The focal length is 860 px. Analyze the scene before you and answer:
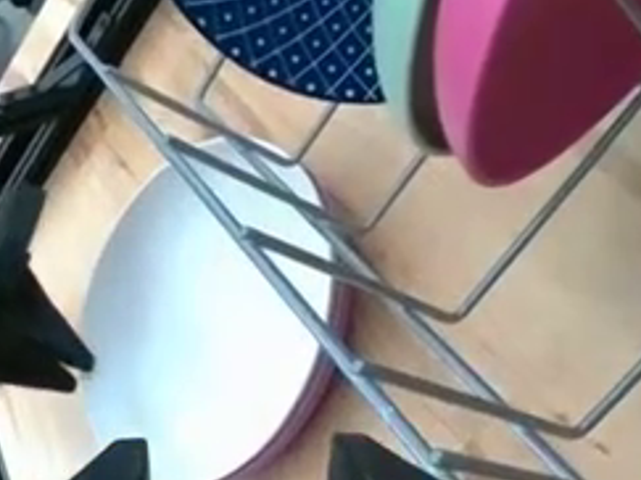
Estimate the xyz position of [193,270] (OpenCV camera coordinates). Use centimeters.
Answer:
(-7.7, 1.8, 51.5)

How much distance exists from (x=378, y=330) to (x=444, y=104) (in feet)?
0.73

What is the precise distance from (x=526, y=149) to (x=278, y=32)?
3.84 inches

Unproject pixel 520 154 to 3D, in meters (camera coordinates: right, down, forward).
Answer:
(0.050, -0.021, 0.235)

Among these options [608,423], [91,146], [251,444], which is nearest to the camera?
[608,423]

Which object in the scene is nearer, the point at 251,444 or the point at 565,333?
the point at 565,333

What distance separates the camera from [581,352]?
0.35m

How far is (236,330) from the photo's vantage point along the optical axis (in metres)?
0.48

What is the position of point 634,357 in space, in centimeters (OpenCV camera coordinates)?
(11.3, 4.4, 33.6)

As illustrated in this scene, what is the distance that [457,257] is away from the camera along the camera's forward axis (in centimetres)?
40.2

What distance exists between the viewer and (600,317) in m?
0.35

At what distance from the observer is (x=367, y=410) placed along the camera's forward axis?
405 mm

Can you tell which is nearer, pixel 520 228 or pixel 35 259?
pixel 520 228

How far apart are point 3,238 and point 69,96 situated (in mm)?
271

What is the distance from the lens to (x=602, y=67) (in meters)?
0.23

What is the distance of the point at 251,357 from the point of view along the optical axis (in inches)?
18.43

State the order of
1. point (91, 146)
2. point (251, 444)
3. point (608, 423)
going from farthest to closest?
point (91, 146) > point (251, 444) > point (608, 423)

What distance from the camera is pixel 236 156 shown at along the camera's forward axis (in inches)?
20.55

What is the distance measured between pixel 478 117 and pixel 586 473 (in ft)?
0.59

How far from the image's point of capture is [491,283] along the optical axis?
0.38 metres

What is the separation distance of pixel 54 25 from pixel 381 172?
1.432 feet

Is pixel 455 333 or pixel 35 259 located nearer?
pixel 455 333

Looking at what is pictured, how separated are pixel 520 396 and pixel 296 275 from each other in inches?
5.65
